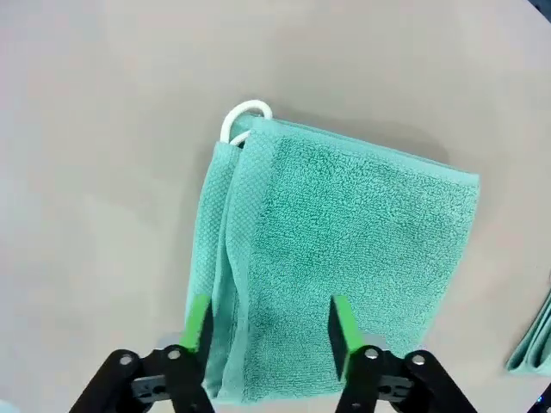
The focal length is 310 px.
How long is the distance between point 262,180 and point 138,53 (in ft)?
0.35

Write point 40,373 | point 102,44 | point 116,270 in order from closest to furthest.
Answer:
point 102,44, point 116,270, point 40,373

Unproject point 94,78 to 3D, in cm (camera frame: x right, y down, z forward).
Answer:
(-11.2, -8.3, 15.6)

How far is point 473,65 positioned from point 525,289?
23.6 centimetres

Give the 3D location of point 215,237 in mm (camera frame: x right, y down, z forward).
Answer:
(-34, 14, 170)

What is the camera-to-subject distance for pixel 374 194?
16.9 centimetres

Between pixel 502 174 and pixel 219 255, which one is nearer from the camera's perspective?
pixel 219 255

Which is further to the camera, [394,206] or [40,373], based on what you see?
[40,373]

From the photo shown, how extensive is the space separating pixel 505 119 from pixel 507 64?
4.5 cm

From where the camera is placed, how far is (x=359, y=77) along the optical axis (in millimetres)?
171

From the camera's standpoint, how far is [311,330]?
175mm

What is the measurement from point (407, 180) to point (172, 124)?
14.1 centimetres

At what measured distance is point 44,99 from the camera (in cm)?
15.5

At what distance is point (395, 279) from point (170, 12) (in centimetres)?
21.3

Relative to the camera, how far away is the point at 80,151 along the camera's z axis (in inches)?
6.67

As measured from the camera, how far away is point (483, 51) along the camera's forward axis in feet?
0.55

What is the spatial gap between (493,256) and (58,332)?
15.29 inches

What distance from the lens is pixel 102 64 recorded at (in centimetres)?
15.4

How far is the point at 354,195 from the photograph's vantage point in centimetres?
16.8

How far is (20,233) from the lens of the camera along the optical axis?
181 millimetres

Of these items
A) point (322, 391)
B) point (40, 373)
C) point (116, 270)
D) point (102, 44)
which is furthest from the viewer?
point (40, 373)

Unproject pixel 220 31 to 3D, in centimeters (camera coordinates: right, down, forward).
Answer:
(-3.2, -10.5, 15.6)

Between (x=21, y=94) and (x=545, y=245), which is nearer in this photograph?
(x=21, y=94)
